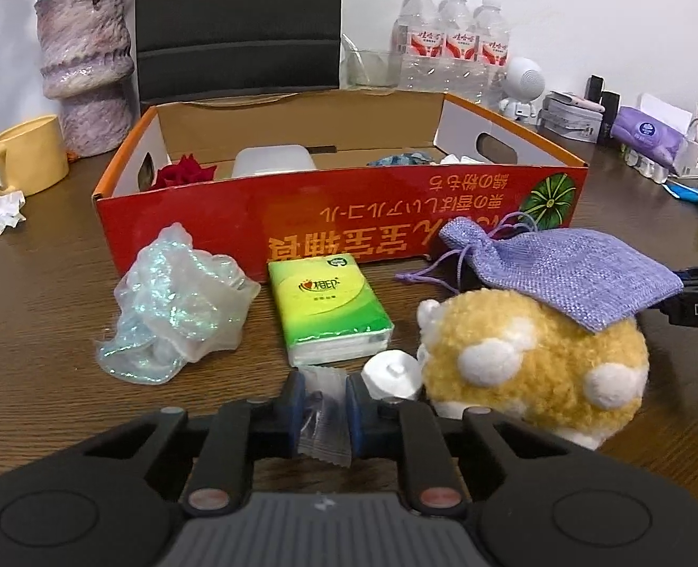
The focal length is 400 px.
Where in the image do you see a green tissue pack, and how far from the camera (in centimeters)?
(326, 308), 19.1 centimeters

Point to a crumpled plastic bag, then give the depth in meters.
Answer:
(175,308), 0.144 meters

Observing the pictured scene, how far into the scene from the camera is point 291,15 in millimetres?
398

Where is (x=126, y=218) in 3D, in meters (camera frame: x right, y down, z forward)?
(-0.112, -0.033, 0.176)

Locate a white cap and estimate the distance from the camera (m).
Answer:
(392, 374), 0.157 m

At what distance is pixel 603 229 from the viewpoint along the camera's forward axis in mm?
335

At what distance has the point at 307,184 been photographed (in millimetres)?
198

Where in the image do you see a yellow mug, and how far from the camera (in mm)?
(24, 163), 318 mm

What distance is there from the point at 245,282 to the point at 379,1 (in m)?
0.557

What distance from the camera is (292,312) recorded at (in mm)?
187

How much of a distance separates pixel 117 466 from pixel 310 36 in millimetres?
494

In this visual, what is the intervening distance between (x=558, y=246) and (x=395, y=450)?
14.5 centimetres

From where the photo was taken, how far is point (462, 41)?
20.37 inches

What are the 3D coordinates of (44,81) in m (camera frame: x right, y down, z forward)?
(-0.392, -0.267, 0.351)

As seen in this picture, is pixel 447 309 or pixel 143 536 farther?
pixel 447 309

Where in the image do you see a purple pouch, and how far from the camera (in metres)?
(567, 271), 0.159 metres

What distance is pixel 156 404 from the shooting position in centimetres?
16.1

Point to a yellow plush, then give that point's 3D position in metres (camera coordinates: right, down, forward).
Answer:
[535,361], at (0.070, 0.029, 0.135)

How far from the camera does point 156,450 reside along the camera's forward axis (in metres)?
0.070

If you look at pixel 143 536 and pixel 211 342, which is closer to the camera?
pixel 143 536

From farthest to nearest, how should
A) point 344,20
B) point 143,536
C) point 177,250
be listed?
point 344,20 > point 177,250 > point 143,536

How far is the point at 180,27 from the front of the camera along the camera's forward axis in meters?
0.371

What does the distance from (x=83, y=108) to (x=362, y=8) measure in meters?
0.432
